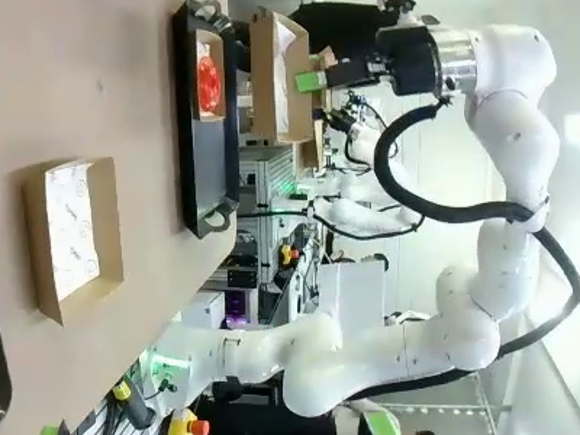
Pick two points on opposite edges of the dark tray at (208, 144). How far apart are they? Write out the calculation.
Real span ~ 40.9 cm
Opposite edges: (202, 1), (213, 231)
Span in the image = sqrt((213 - 202)**2 + (231 - 1)**2) = 230 px
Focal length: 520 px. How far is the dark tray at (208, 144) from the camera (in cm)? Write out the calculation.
Distance = focal length * real span / span in the image = 520 * 40.9 / 230 = 92.5 cm
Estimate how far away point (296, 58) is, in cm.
60.3
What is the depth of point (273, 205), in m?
2.608
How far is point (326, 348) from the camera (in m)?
1.039
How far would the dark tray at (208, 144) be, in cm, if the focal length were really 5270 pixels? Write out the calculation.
Distance = focal length * real span / span in the image = 5270 * 40.9 / 230 = 937.1 cm
